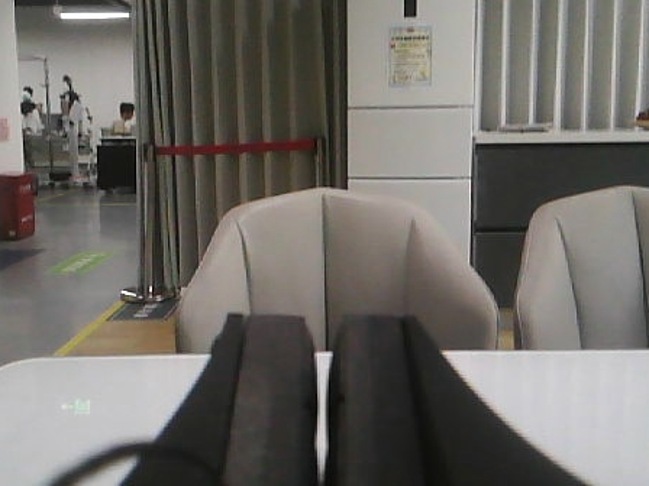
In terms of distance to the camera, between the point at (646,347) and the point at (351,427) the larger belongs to the point at (646,347).
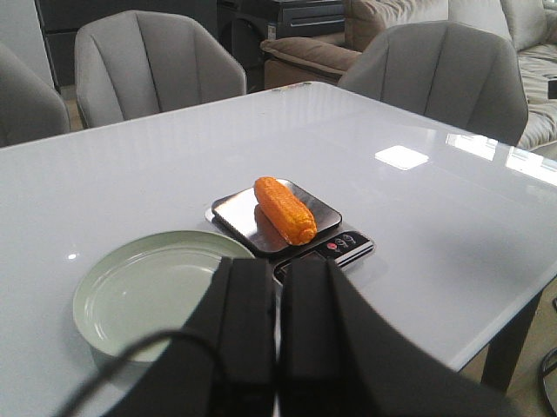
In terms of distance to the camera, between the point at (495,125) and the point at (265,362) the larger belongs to the point at (495,125).
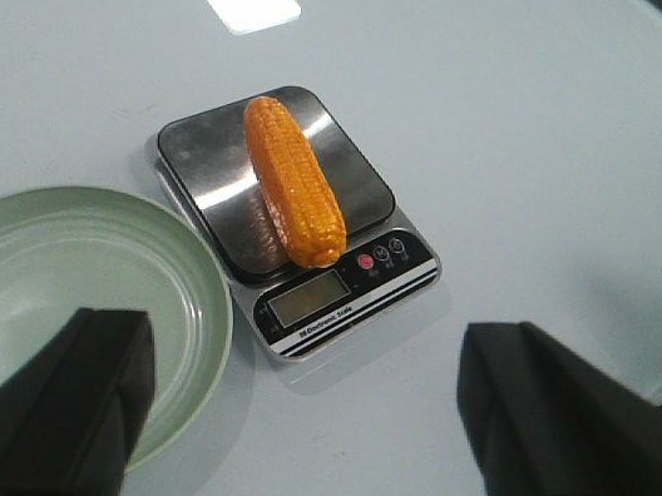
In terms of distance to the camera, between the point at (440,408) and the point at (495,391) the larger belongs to the point at (440,408).
